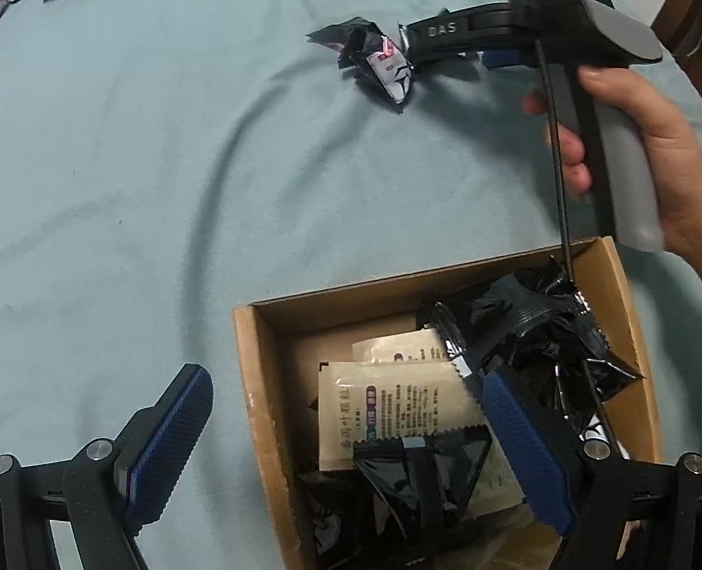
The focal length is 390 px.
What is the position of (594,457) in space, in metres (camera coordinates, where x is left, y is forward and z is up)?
(-0.053, 0.067, -0.039)

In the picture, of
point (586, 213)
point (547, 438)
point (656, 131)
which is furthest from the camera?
point (586, 213)

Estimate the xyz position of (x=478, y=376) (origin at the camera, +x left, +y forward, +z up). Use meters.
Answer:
(-0.052, 0.149, -0.038)

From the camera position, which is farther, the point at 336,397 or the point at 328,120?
the point at 328,120

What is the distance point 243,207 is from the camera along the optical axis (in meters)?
0.232

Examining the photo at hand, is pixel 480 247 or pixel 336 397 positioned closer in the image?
pixel 336 397

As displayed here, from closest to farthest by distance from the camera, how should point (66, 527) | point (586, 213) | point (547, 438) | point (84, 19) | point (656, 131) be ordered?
1. point (547, 438)
2. point (656, 131)
3. point (66, 527)
4. point (586, 213)
5. point (84, 19)

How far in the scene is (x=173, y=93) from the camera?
25.8cm

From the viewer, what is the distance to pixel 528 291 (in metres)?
0.150

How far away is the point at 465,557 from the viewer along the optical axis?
0.425 feet

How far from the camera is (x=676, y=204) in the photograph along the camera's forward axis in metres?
0.146

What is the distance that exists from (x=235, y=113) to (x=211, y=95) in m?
0.032

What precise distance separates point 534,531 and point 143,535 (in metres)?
0.204

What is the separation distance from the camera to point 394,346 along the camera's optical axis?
173 millimetres

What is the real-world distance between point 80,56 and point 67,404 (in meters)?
0.335

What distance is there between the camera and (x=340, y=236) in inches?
9.14

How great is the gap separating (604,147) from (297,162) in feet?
0.615

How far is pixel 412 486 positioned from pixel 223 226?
178mm

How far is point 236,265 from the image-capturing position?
0.221 metres

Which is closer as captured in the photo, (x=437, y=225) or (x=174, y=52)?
(x=437, y=225)

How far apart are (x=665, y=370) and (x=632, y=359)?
0.131 m

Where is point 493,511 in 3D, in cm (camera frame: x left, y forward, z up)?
(-6.1, 13.9, -9.8)

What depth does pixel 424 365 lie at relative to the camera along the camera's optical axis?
160 millimetres
